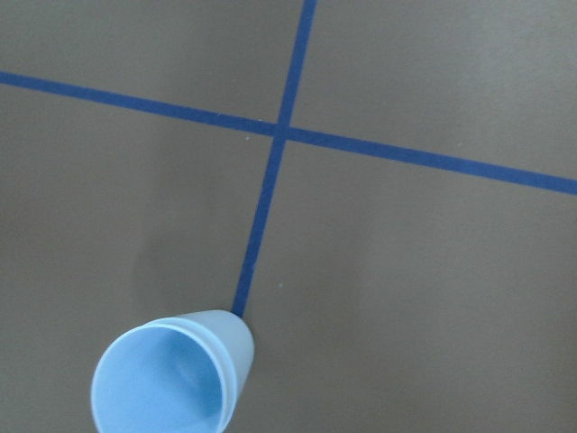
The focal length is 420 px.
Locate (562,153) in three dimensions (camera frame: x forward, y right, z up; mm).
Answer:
(285, 188, 42)

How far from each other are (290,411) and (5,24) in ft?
1.305

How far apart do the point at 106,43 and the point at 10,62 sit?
0.090 meters

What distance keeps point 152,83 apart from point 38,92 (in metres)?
0.103

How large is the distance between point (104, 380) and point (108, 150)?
0.184 metres

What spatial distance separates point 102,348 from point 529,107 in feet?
1.204

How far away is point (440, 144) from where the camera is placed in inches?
11.72

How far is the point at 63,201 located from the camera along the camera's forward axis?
341mm

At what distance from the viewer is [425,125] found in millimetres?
300

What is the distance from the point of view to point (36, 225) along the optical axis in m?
0.344

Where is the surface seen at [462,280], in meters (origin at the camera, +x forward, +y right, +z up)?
(0.292, 0.122, -0.046)

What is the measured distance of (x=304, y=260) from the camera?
30.9cm

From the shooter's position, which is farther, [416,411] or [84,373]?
[84,373]

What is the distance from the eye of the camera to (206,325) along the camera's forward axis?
0.245 meters

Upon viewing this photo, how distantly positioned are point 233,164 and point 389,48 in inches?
5.67

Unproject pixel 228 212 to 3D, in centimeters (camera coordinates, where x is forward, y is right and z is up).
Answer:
(31.9, -4.6, 0.2)

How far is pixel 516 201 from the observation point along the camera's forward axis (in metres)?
0.289

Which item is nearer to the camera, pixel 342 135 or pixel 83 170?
pixel 342 135

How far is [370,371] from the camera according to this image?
0.981ft

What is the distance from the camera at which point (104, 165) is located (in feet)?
1.103
